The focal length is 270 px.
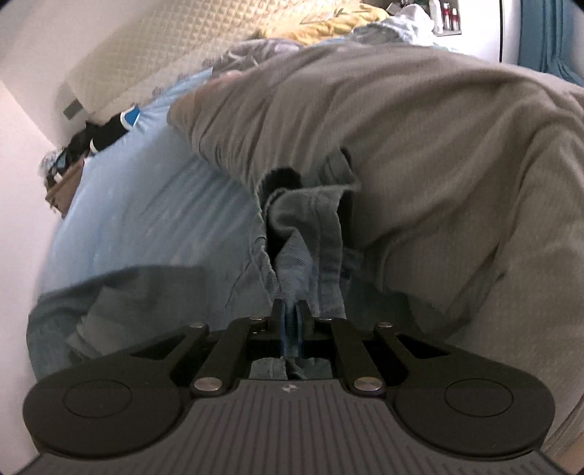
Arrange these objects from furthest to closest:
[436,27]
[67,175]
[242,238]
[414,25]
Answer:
[67,175]
[436,27]
[414,25]
[242,238]

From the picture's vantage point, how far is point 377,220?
20.0 cm

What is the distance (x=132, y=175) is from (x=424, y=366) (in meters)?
0.950

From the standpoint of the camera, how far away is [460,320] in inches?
7.67

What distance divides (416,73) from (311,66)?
15.4 cm

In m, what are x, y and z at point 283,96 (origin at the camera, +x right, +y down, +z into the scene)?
(-0.012, -0.178, 0.303)

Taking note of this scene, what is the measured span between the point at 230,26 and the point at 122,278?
1337 millimetres

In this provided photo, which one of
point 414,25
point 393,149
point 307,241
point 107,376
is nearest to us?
point 107,376

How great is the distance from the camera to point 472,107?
0.157 metres

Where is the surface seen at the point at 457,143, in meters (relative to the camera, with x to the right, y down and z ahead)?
(0.118, -0.070, 0.161)

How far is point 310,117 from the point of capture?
0.852 ft

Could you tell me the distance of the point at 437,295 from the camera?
192 millimetres

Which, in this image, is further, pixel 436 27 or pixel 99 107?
pixel 99 107

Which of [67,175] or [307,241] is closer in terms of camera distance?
[307,241]

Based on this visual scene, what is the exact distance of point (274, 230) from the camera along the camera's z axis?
15.8 centimetres

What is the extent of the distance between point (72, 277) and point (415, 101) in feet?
2.943

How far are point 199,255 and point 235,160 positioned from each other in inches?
7.22

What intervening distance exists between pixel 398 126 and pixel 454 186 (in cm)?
6.8

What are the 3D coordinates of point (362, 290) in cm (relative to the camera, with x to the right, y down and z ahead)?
(8.8, 6.5, 33.6)

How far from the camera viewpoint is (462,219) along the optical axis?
0.541ft

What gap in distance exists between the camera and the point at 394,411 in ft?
0.149

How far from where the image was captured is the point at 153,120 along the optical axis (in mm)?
1018

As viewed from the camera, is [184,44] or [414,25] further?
[184,44]
